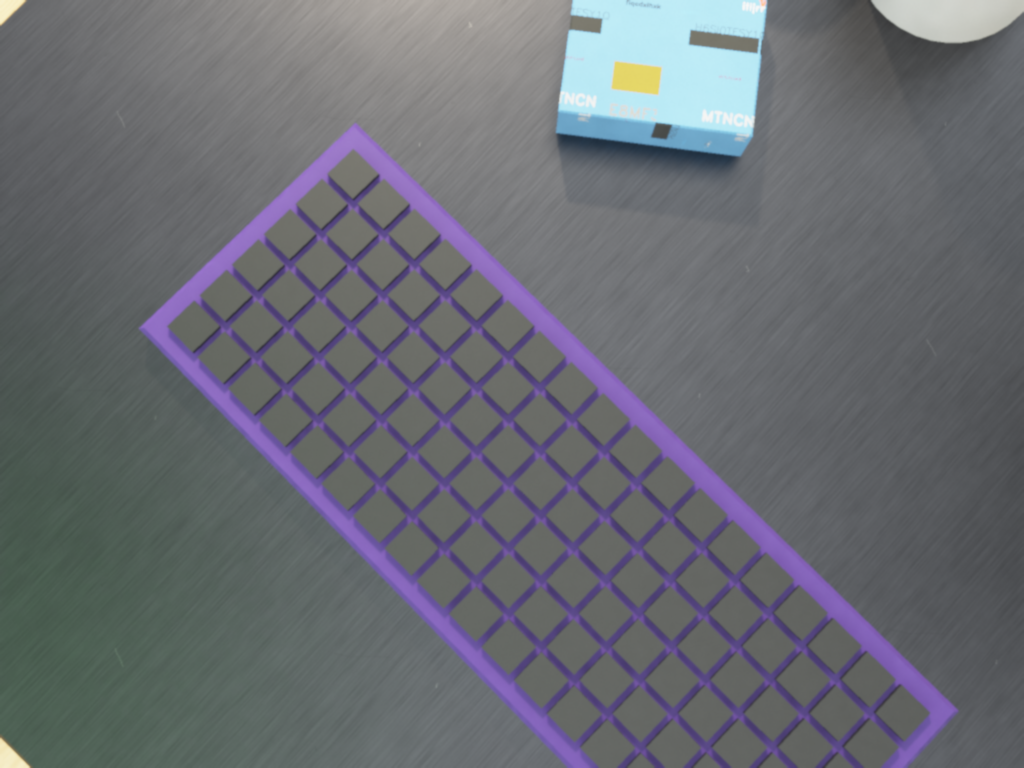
what is distance of the keyboard seen at 527,492 to the camera
a) 29.9in b) 18.7in c) 11.7in
b
Looking at this photo, what's the depth of the point at 375,317?
a) 85.1in b) 19.1in c) 40.3in d) 9.0in
b
For this image, is the point at 684,46 less than 13in away from the camera?
a) No b) Yes
a
